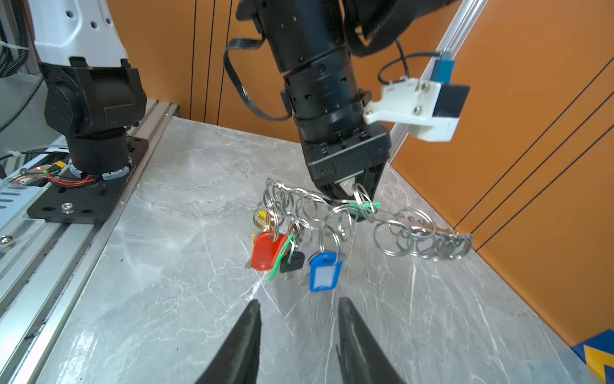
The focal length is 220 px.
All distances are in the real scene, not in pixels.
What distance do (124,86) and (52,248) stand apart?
7.30 inches

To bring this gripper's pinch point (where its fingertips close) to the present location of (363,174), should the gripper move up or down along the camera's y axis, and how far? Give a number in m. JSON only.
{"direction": "up", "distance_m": 0.059}

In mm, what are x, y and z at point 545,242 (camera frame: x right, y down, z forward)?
(504, 110, 441)

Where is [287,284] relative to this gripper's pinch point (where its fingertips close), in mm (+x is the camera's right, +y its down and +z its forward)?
(-15, 72, 189)

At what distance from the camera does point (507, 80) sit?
526 mm

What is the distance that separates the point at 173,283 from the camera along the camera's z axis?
24.0 centimetres

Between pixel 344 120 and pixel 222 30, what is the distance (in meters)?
0.51

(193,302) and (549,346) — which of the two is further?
(549,346)

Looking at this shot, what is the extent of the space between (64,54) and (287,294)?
337mm

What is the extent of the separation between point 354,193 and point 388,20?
0.12 m

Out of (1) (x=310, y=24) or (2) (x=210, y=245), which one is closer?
(1) (x=310, y=24)

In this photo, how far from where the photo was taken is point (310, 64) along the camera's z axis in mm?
150

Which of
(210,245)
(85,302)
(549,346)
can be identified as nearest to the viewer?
(85,302)

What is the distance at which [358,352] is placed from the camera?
0.07 m

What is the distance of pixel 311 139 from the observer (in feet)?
0.59

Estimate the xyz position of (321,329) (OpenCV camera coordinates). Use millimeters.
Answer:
(26, 159, 254)

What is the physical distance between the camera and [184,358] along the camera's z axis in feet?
0.64

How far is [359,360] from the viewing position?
2.49 inches

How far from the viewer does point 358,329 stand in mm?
72

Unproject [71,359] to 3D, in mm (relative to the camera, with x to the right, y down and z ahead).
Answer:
(-182, 130, 171)

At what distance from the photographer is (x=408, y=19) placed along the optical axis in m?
0.13

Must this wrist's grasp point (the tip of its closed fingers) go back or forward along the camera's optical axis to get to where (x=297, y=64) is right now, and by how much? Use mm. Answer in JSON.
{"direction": "forward", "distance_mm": 55}

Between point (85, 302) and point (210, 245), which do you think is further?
point (210, 245)

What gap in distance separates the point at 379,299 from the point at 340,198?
0.20 metres

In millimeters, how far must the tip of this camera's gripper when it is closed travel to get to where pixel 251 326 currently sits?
25

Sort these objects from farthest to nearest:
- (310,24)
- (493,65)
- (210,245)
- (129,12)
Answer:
(493,65) → (129,12) → (210,245) → (310,24)
